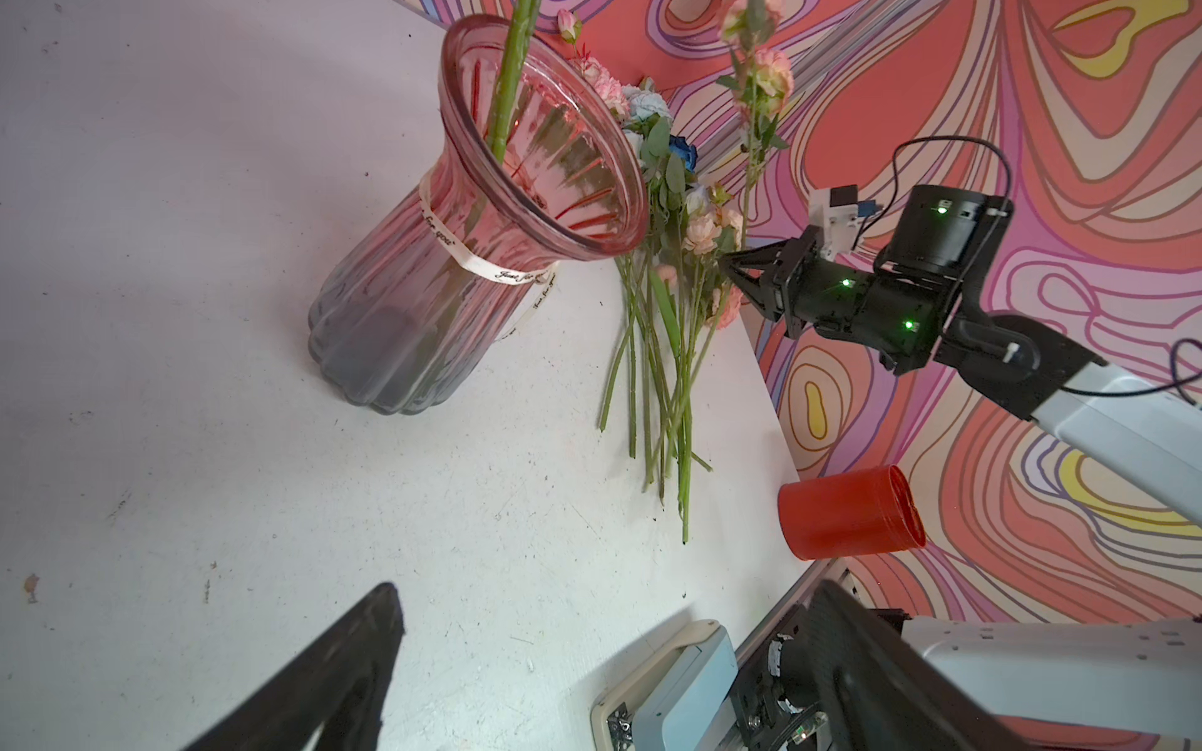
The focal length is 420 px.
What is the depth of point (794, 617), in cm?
53.2
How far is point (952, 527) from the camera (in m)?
0.620
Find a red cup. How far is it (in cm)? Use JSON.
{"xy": [849, 510], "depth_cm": 55.7}
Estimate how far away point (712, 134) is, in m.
0.822
